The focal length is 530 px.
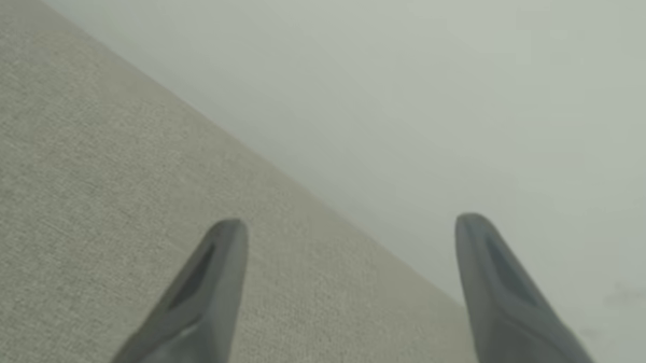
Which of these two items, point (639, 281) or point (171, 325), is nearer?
point (171, 325)

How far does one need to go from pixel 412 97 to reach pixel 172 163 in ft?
1.160

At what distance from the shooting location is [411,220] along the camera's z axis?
73.0 cm

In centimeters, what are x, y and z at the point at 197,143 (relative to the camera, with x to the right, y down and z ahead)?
(-9.4, -2.9, 40.9)

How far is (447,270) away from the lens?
77.4 centimetres

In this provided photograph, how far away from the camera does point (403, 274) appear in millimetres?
502

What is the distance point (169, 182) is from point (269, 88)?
12.09 inches

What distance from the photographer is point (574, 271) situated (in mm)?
785

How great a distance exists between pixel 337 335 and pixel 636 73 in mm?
523

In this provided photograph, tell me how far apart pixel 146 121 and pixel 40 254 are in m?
0.157

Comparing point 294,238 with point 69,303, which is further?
point 294,238

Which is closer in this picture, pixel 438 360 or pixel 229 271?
pixel 229 271

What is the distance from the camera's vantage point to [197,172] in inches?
14.86

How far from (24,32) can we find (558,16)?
524 millimetres

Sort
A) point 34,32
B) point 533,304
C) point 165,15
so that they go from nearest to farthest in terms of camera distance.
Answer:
point 533,304
point 34,32
point 165,15

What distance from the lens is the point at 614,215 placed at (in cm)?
73.1

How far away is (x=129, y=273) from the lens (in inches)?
10.65

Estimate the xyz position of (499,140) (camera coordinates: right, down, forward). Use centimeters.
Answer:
(22.7, -5.4, 66.6)

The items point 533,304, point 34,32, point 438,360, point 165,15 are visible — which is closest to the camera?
point 533,304

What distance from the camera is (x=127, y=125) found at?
1.180 feet

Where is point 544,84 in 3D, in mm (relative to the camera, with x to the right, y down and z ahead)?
(271, -120, 627)

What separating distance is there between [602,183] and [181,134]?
1.896 ft

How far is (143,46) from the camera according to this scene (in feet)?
1.979
